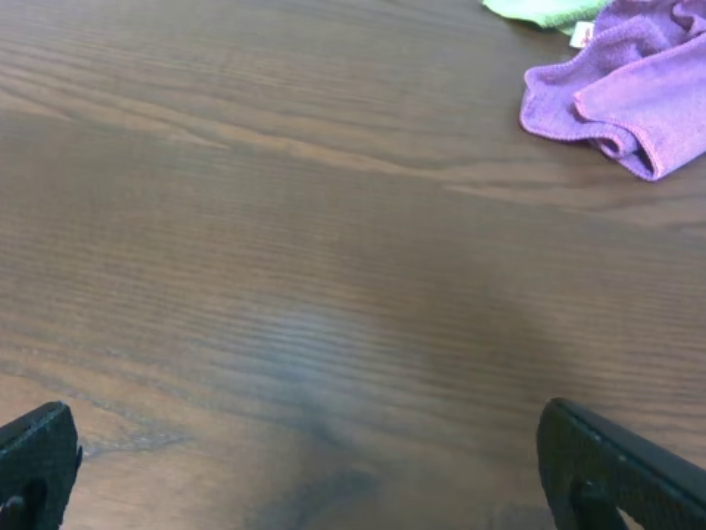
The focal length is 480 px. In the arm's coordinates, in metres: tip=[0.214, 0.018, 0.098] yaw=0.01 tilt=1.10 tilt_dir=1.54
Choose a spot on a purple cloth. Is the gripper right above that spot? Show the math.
Purple cloth: at (665, 87)
Going straight down, the gripper lands: below the picture
Offset right in the picture ≈ 0.273 m
Offset up in the picture ≈ 0.287 m
Picture right, in the arm's axes = (cos(yaw), sin(yaw)) = (cos(0.01), sin(0.01)) = (1.000, 0.010)
Picture up, in the arm's axes = (-sin(yaw), cos(yaw)) = (-0.010, 1.000)
Move = offset right · picture right + offset up · picture up = 0.273 · (1.000, 0.010) + 0.287 · (-0.010, 1.000) = (0.270, 0.290) m
Target = tip + move = (0.214, 0.018) + (0.270, 0.290) = (0.484, 0.308) m
Length of the move = √(0.270² + 0.290²) = 0.396 m
Lined up (within 0.02 m)? 0.396 ≥ 0.02, so no
